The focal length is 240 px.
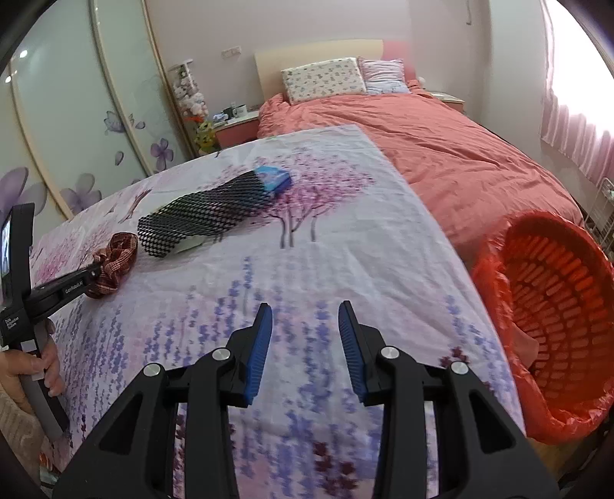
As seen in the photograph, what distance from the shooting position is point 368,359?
0.075 metres

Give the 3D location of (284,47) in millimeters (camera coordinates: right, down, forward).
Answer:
(-192, -1735, 1468)

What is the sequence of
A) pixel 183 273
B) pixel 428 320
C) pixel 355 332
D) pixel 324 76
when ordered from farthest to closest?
pixel 324 76 > pixel 183 273 > pixel 428 320 > pixel 355 332

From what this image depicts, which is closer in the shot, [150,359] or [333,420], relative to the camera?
[333,420]

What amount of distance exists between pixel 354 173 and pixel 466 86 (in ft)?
9.556

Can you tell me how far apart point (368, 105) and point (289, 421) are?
1755 mm

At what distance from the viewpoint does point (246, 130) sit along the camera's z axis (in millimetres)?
1722

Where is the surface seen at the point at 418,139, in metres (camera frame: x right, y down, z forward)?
(0.512, -0.512, 0.919)

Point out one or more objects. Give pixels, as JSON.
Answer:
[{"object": "orange basket", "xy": [557, 307]}]

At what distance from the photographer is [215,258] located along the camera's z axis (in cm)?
21.0

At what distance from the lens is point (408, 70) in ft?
5.292

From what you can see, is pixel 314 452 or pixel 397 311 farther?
pixel 397 311

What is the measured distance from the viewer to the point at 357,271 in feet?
0.573

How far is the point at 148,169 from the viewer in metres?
1.351

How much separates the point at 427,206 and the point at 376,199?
0.439 m

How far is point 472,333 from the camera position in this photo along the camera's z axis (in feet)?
0.395

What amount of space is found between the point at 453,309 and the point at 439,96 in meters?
2.466

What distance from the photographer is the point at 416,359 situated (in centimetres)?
12.1
